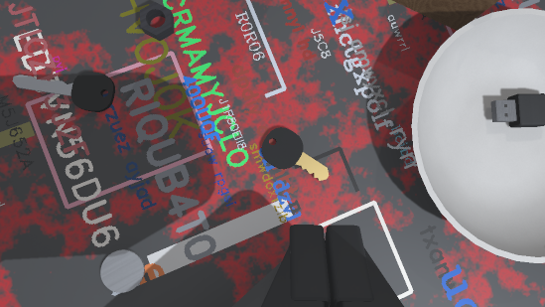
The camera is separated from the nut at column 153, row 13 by 199 mm.
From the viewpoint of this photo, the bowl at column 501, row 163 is 206 mm away.
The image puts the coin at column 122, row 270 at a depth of 190 mm.
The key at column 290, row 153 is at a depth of 199 mm.
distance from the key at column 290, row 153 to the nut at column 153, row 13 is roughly 107 mm
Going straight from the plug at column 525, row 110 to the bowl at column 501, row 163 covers 32 mm.
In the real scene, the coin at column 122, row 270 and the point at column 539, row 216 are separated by 230 mm, point to point.
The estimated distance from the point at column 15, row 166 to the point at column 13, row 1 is 89 mm.
